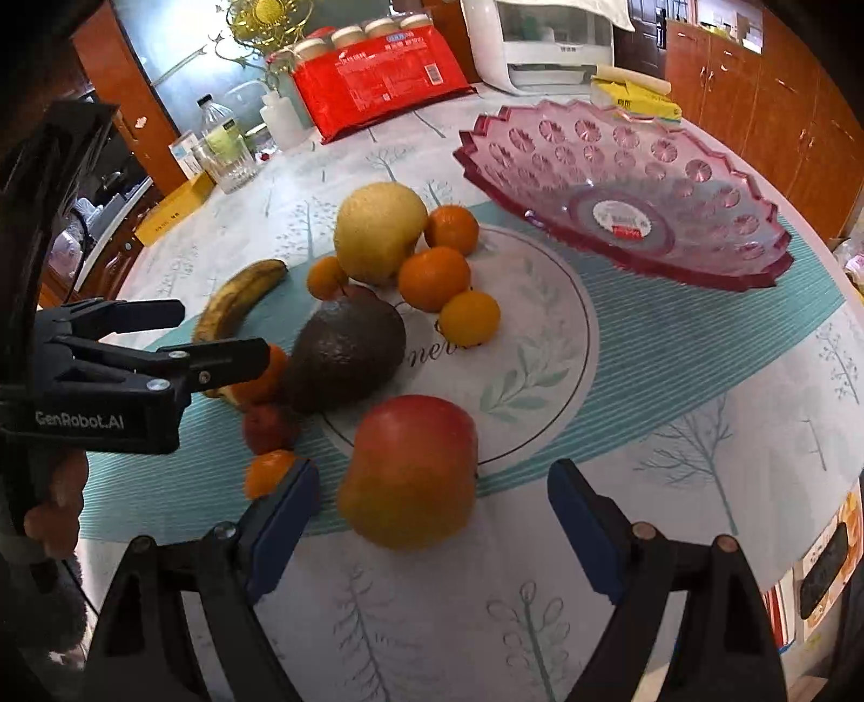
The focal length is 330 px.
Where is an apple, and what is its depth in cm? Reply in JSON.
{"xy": [406, 491], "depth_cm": 11.3}
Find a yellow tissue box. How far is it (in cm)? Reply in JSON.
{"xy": [193, 193], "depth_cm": 43.9}
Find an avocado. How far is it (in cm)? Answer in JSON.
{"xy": [349, 349], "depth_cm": 16.7}
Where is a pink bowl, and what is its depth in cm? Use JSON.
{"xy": [628, 188], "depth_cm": 24.7}
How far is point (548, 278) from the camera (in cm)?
21.7
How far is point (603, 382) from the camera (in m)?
0.175
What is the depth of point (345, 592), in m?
0.147
